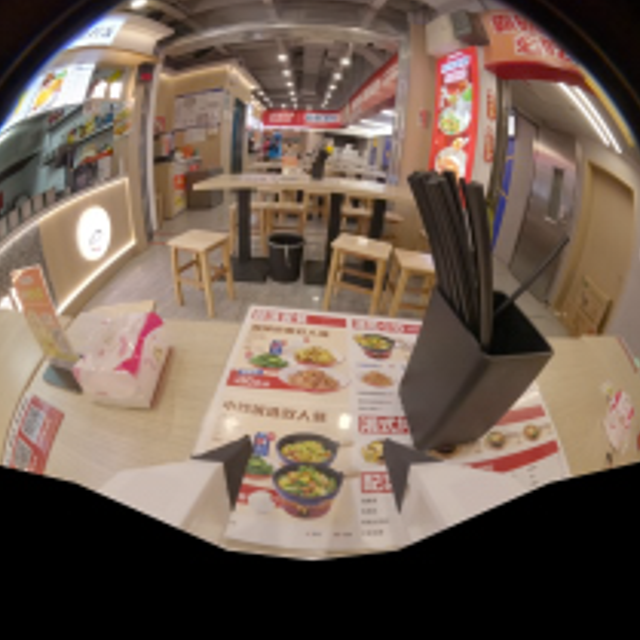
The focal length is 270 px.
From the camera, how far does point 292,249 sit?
1869 millimetres

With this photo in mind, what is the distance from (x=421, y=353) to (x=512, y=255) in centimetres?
396.1

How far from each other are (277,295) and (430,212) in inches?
69.04

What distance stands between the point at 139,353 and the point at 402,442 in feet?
0.861

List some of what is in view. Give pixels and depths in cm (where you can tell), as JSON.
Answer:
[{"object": "table", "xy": [200, 359], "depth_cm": 27.8}, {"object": "menu card", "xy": [326, 393], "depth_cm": 26.1}, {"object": "black holder", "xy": [466, 365], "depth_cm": 15.0}, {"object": "little standing sign", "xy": [41, 320]}, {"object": "tall red poster", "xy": [460, 120], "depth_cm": 136.3}]

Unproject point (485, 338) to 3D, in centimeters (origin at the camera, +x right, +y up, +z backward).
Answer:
(10.5, -1.2, -14.6)

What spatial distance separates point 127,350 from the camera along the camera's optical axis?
0.207 m

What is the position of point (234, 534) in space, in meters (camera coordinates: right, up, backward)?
(-0.061, -0.157, -0.139)

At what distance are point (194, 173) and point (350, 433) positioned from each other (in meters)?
4.569

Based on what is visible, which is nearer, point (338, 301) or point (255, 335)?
point (255, 335)

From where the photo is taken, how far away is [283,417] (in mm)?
233

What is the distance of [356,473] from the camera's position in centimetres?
19.4

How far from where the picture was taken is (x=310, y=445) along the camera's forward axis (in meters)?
0.213

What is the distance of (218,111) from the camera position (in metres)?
3.234

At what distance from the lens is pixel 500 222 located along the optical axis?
3204 mm

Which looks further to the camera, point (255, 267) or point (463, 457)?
point (255, 267)

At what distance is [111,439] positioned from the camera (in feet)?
0.578

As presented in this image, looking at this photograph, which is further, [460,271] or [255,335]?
[255,335]
